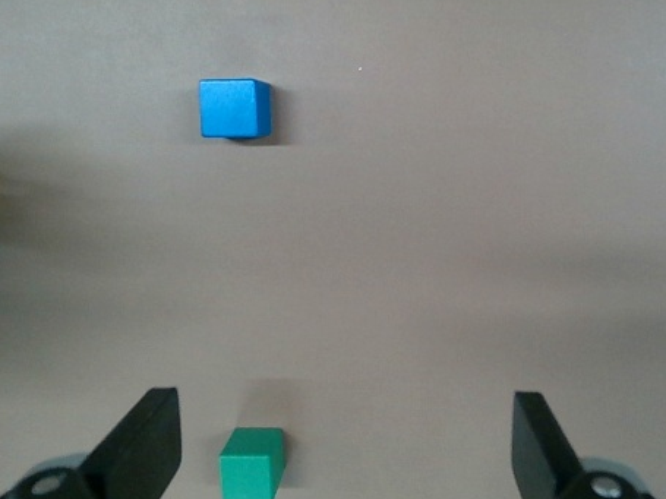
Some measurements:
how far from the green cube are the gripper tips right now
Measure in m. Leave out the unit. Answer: 0.430
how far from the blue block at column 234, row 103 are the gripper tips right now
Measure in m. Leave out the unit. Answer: 0.366
